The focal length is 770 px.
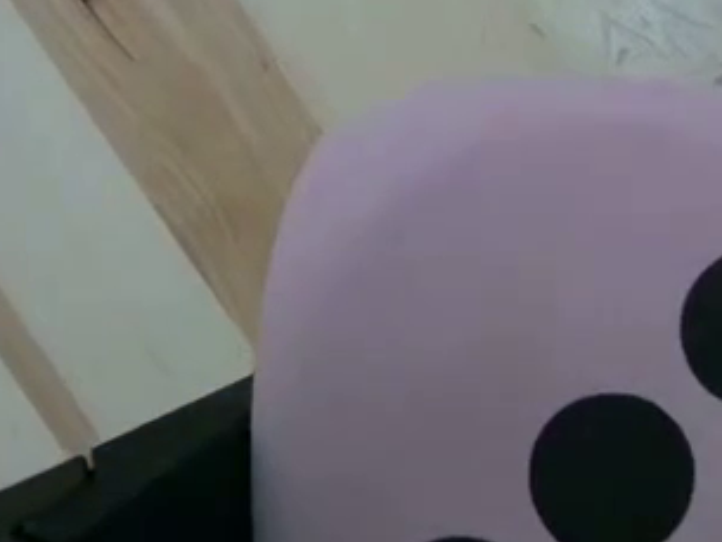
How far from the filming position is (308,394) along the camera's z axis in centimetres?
8.0

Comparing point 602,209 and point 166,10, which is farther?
point 166,10

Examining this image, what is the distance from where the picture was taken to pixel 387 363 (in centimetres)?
7.8

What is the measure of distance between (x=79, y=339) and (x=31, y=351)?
1.0 cm

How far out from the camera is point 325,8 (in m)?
0.166

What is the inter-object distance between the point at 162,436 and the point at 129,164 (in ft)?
0.328

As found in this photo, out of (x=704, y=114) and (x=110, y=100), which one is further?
(x=110, y=100)

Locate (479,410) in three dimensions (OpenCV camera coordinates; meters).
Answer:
(0.012, 0.014, 0.076)

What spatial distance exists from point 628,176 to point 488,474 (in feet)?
0.107

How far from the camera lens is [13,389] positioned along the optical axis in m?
0.177

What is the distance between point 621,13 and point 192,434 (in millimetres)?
121

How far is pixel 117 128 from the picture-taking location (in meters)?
0.174

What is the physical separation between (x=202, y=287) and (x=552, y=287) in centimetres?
10.8

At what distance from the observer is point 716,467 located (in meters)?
0.070

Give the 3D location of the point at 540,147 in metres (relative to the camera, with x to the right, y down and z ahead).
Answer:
(0.018, -0.012, 0.074)

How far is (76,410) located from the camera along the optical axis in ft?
0.571

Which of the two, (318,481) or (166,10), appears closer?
(318,481)

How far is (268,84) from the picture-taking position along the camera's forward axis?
0.168 metres

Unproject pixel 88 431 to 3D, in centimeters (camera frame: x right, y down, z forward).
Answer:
(-5.5, 3.3, 17.3)

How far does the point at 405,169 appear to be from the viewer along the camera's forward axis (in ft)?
0.254

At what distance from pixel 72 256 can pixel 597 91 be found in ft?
0.428
